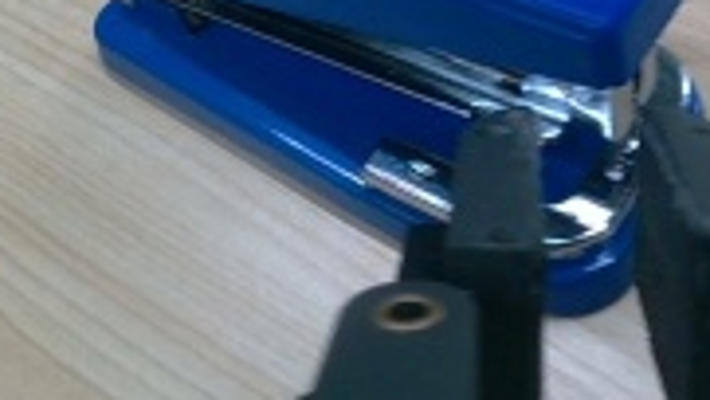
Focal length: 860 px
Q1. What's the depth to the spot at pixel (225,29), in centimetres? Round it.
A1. ~19 cm

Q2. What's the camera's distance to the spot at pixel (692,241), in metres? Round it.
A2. ~0.07 m

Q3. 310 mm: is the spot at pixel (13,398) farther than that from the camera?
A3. no

